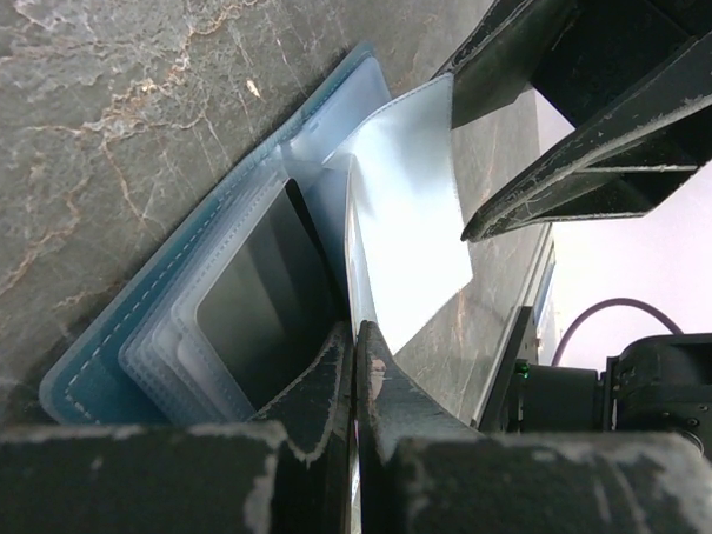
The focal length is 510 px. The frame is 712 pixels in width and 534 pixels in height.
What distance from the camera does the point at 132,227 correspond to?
0.11 metres

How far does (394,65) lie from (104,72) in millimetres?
145

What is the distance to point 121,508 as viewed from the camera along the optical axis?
0.03m

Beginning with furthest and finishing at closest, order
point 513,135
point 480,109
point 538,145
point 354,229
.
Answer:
point 538,145 → point 513,135 → point 480,109 → point 354,229

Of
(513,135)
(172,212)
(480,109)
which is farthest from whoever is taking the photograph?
(513,135)

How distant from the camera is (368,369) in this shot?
10.4 centimetres

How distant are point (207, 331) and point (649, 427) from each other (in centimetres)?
31.9

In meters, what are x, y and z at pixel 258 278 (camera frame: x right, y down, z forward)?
(-0.022, 0.003, 0.118)

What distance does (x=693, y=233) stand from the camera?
1.870ft

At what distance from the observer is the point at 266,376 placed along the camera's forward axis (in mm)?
119

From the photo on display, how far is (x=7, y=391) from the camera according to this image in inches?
3.34

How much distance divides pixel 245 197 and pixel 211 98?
1.04 inches

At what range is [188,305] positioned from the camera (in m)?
0.10

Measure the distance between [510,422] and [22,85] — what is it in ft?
1.20

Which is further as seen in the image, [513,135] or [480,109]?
[513,135]

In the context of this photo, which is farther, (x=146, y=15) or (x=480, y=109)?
(x=480, y=109)

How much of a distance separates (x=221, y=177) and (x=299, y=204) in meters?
0.02

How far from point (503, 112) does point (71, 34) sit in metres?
0.36

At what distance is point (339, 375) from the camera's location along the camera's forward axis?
0.10 metres

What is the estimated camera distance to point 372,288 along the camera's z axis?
0.17 meters

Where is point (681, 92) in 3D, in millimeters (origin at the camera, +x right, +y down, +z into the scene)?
(88, -47, 135)

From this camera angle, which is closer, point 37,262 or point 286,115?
point 37,262

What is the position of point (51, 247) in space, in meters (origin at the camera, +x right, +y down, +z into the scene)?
(-0.055, -0.003, 0.091)
